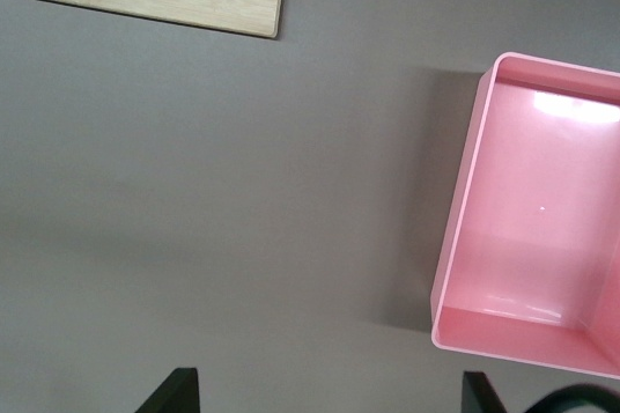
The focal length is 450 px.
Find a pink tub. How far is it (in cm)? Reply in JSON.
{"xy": [585, 163], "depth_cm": 54.6}
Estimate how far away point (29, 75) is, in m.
0.543
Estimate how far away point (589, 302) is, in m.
0.585
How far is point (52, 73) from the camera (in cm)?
54.1
